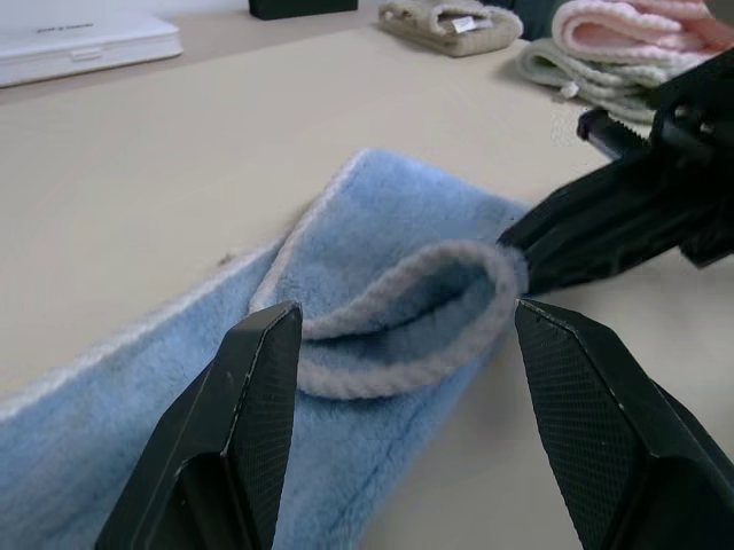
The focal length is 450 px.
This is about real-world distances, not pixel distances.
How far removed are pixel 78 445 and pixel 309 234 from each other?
0.12 metres

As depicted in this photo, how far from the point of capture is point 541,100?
0.43 m

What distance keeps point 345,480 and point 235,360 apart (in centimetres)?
7.6

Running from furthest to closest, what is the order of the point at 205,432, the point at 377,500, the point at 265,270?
the point at 265,270, the point at 377,500, the point at 205,432

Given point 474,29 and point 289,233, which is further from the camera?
point 474,29

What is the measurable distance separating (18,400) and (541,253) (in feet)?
0.55

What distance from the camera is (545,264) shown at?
14.0 centimetres

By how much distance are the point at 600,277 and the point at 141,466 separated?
140 mm

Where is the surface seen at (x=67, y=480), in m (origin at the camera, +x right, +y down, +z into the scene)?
(-0.083, 0.056, 0.124)

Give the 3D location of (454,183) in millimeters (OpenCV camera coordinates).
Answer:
(46, -51, 242)

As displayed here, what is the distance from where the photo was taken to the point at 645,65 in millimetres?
397

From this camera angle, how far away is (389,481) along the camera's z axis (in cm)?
13.2

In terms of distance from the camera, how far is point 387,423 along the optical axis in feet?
0.47

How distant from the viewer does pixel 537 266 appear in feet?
0.46

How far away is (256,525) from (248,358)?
0.080ft

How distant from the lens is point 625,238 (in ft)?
0.46

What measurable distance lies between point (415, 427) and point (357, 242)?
92mm

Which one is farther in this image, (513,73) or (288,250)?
(513,73)

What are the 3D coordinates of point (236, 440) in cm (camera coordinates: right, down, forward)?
(-1.8, 2.2, 6.1)

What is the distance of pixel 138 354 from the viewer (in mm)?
153

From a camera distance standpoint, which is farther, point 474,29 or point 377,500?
point 474,29

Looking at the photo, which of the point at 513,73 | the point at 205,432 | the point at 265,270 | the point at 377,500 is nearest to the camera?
the point at 205,432

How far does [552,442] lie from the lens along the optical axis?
3.36 inches
